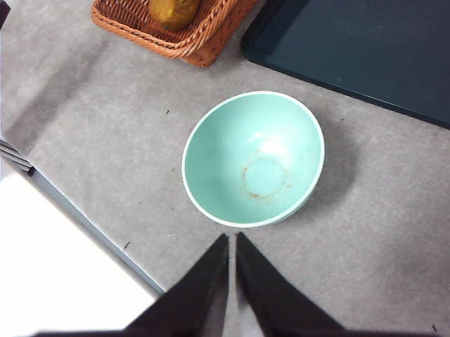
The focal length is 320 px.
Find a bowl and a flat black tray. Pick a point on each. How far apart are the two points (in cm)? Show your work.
Bowl: pixel (252, 158), depth ≈ 31.6 cm
Flat black tray: pixel (366, 49), depth ≈ 31.4 cm
Offset across the image ≈ 15.5 cm
Depth offset = 31.6 − 31.4 = 0.2 cm
Distance = √(offset across the image² + depth offset²) = √(15.5² + 0.2²) = 15.5 cm
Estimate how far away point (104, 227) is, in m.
0.347
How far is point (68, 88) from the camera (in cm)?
45.6
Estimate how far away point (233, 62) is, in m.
0.371
